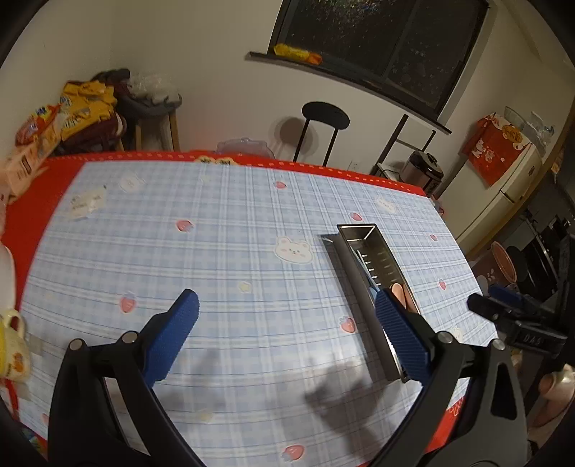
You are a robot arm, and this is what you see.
What's the range from the camera to pixel <298, 340>? Answer in millimeters.
That's 279 mm.
I need to know: is pixel <284, 122> over 700 mm from the camera? Yes or no?
Yes
Give the depth of pixel <277, 228> relative to the camera. Answer in millimeters.
Pixel <277, 228> sits about 401 mm away.
Estimate the distance between the camera and pixel <225, 211>. Answer in millimeters.
It's about 393 mm away.
